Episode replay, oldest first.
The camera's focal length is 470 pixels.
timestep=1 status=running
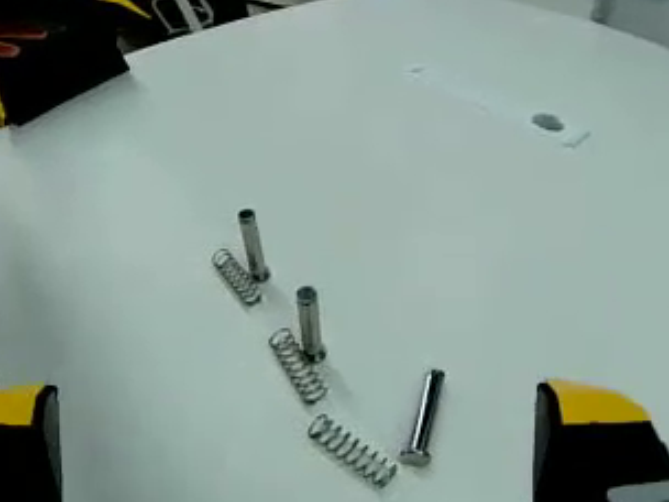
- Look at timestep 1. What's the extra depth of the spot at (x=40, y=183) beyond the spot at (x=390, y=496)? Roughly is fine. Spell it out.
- Twenty-three centimetres.
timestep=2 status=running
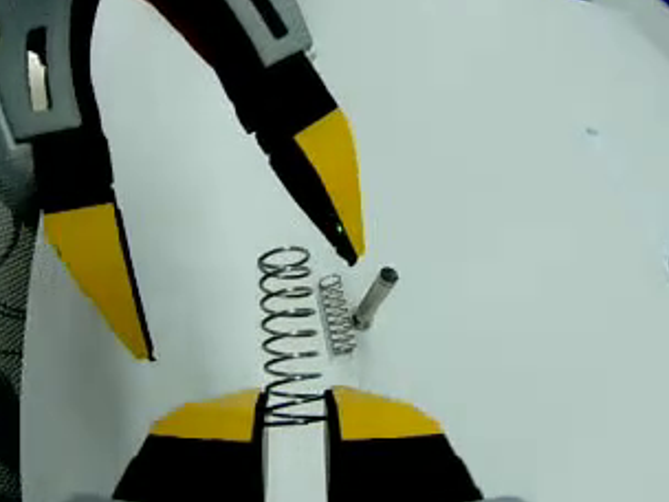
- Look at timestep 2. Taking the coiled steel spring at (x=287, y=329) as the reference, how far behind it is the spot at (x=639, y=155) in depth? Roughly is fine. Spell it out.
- Twenty-four centimetres.
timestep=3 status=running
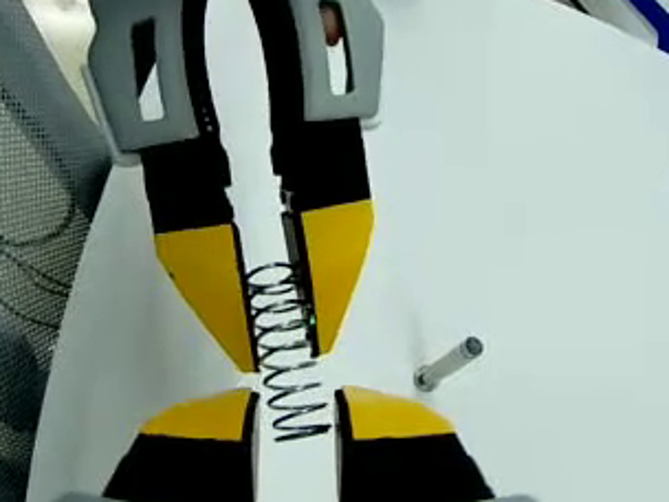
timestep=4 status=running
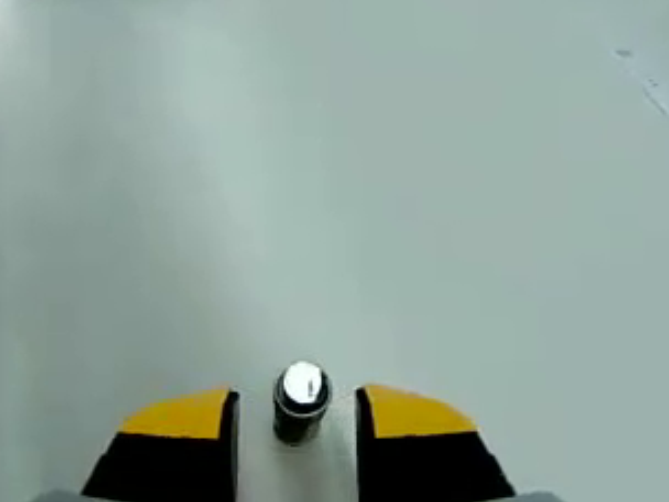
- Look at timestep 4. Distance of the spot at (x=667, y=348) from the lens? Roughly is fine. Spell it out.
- Nineteen centimetres.
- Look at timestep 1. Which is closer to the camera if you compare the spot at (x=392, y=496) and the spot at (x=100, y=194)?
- The spot at (x=392, y=496).
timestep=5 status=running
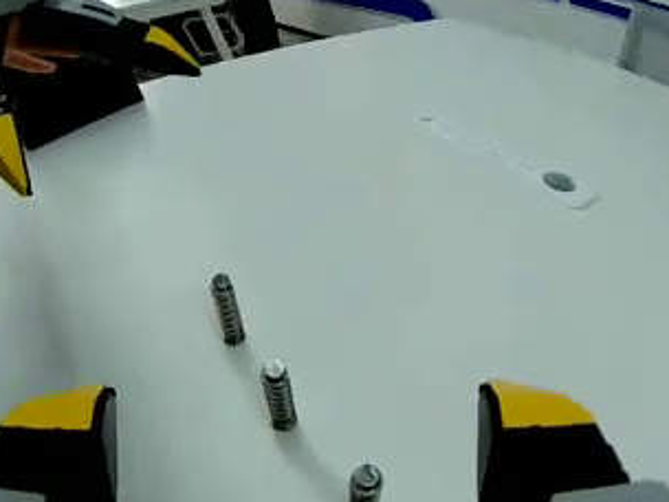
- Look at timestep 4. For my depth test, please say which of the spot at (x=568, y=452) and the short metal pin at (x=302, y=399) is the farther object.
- The spot at (x=568, y=452).
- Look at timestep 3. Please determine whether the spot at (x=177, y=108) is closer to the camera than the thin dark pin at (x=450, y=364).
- Yes.
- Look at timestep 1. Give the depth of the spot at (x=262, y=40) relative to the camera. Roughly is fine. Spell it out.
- Seventy-six centimetres.
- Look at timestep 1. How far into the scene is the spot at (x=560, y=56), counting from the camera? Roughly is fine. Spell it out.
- Sixty-seven centimetres.
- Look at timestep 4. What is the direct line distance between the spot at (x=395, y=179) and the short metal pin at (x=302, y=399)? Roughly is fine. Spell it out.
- Fifteen centimetres.
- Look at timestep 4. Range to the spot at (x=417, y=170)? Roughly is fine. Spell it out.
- Twenty-four centimetres.
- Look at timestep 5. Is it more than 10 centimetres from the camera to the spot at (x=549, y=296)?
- Yes.
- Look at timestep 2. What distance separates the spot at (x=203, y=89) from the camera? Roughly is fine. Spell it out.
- Forty centimetres.
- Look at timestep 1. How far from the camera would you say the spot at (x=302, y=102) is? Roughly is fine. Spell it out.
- Fifty-six centimetres.
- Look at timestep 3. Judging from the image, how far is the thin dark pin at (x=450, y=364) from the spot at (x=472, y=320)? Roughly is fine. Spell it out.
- Seven centimetres.
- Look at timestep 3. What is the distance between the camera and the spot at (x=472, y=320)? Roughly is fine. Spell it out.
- Thirty-one centimetres.
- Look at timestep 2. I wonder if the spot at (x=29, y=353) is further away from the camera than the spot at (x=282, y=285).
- No.
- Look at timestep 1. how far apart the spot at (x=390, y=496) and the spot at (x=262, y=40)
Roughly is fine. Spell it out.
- Seventy-six centimetres.
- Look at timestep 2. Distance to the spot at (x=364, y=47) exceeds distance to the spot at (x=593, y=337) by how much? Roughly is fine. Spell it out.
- Sixteen centimetres.
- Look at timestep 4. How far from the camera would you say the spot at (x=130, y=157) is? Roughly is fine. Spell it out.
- Twenty-two centimetres.
